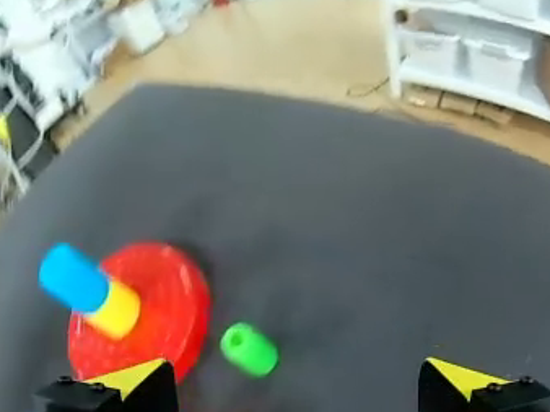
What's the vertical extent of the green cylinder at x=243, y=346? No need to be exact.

It stands 5 cm high.

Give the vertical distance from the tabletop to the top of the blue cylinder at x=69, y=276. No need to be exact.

Its top is 12 cm up.

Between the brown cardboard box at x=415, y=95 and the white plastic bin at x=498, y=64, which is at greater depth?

The brown cardboard box lies farther out.

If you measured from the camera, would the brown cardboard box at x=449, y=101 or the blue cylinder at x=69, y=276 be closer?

The closer one is the blue cylinder.

